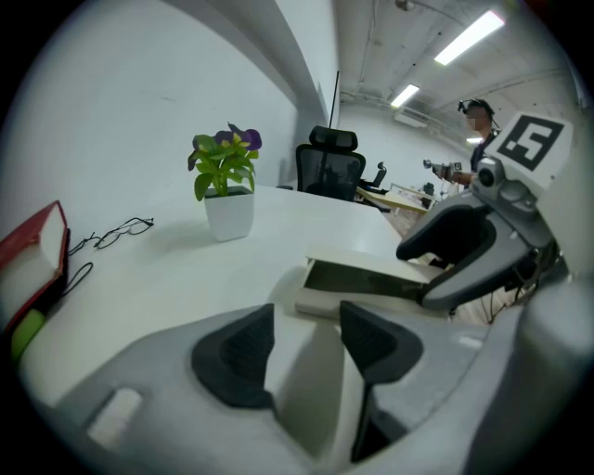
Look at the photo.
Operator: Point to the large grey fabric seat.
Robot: I don't see the large grey fabric seat anywhere in the frame.
Operator: Locate the black office chair with one point.
Robot: (329, 172)
Operator: Check which of pixel (229, 262) and pixel (260, 229) is farther from the camera.
Robot: Pixel (260, 229)
